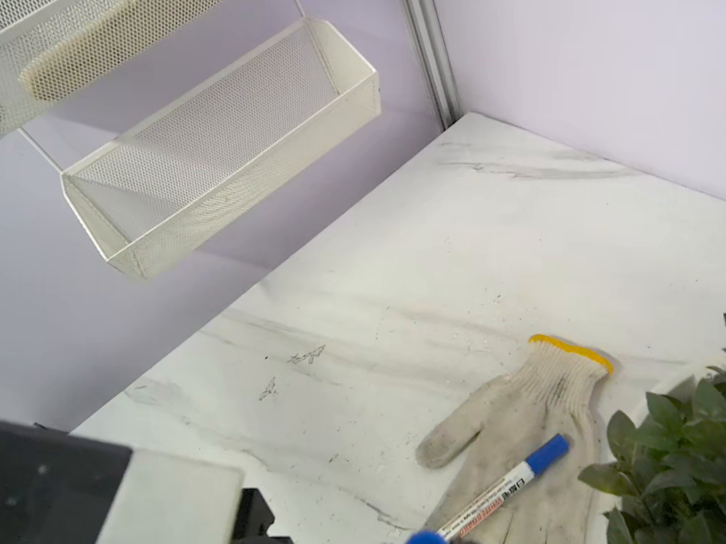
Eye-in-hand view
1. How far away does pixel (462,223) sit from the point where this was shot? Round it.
23in.
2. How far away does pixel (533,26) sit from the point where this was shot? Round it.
21in.
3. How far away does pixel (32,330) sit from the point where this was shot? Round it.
25in.
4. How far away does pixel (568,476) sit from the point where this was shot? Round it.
13in.
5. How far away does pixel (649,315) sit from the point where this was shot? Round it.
16in.
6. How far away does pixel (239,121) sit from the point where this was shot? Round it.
24in.
